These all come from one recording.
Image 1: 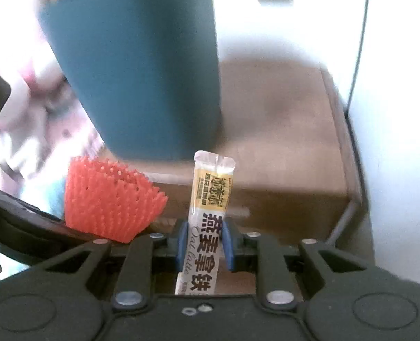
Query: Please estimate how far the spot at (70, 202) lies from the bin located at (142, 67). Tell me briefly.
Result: About 17.6 centimetres.
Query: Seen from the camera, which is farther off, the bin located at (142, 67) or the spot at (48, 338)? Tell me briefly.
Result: The bin located at (142, 67), by depth.
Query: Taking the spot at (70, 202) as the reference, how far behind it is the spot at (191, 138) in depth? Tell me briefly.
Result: Around 22.1 centimetres deeper.
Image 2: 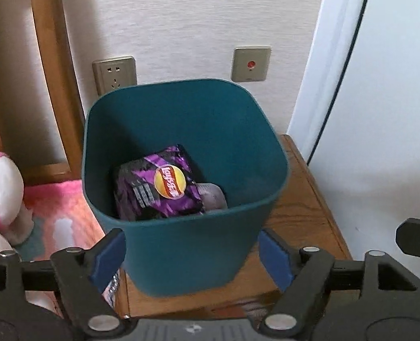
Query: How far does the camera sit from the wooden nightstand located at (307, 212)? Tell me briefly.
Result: Maybe 63.9 centimetres.
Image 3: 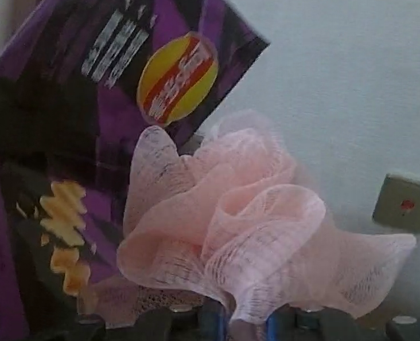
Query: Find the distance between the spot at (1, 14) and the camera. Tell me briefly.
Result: Looks like 49.8 centimetres.
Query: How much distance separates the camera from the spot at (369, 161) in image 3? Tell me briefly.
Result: I'd say 52.3 centimetres.
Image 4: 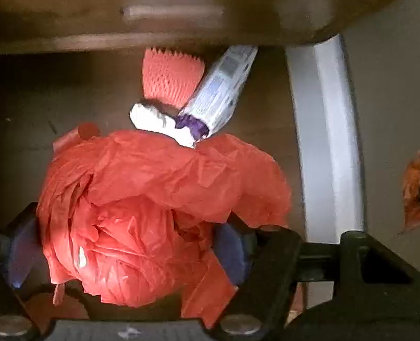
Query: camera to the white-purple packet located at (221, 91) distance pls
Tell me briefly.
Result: 61.1 centimetres or so.
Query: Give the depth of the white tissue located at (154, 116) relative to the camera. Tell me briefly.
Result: Estimated at 59.4 centimetres.
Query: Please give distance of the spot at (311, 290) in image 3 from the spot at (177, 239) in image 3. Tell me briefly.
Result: It comes to 4.5 centimetres.
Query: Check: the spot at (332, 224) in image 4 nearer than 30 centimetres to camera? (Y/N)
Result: N
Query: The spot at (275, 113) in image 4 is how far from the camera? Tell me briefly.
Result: About 68.6 centimetres from the camera.
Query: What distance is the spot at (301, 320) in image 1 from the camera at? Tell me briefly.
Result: The spot at (301, 320) in image 1 sits about 4.9 centimetres away.
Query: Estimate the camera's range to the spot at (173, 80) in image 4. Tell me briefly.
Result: The spot at (173, 80) in image 4 sits about 60.5 centimetres away.
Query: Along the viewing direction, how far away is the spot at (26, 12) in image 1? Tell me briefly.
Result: The spot at (26, 12) in image 1 sits about 43.4 centimetres away.
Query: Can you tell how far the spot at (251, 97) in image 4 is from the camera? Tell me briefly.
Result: I'd estimate 67.3 centimetres.
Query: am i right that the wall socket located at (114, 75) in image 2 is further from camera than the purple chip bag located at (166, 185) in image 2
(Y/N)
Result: Y
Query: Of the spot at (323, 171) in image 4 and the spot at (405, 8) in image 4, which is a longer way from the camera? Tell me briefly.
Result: I think the spot at (323, 171) in image 4.
